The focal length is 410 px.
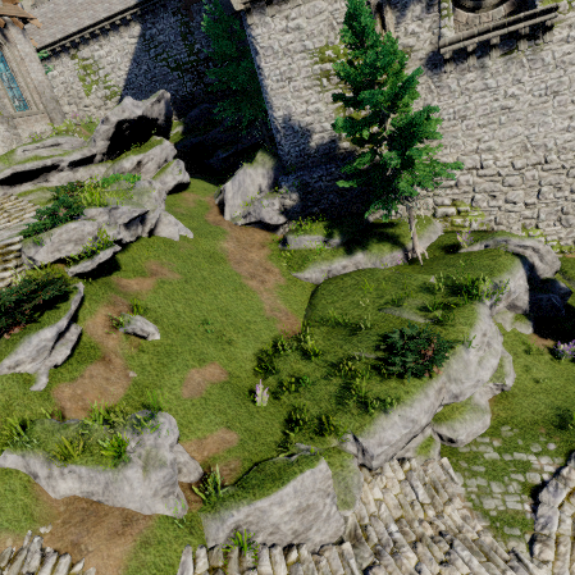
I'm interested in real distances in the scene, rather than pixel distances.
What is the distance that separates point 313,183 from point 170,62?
64.6 feet

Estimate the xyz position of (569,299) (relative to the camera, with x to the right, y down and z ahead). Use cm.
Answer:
(1148, 39, 1805)

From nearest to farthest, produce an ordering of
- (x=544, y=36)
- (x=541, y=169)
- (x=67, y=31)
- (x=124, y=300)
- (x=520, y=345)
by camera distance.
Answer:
(x=124, y=300) < (x=520, y=345) < (x=544, y=36) < (x=541, y=169) < (x=67, y=31)

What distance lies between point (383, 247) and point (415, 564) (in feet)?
39.3

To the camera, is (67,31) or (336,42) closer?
(336,42)

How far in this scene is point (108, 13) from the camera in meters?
29.4

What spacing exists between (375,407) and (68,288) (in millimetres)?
9501

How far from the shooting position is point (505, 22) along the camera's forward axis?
16.3 metres

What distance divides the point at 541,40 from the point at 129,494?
2130 centimetres

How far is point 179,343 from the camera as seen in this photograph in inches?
510

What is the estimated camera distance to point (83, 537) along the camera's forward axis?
313 inches

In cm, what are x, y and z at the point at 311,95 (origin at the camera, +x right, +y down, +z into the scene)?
(106, -906, 1895)

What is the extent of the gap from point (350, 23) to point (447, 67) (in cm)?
520

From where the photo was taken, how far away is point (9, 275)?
1161cm

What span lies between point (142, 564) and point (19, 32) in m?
26.3

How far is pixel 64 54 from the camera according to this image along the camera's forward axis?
104 ft

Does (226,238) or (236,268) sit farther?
(226,238)

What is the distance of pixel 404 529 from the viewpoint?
35.0 feet

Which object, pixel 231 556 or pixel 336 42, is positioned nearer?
pixel 231 556

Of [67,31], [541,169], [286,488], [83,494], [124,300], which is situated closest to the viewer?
[83,494]

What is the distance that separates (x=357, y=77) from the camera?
15112 millimetres

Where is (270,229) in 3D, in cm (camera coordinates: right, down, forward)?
(-96, -307, 2123)

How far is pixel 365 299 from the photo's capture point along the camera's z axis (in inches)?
643
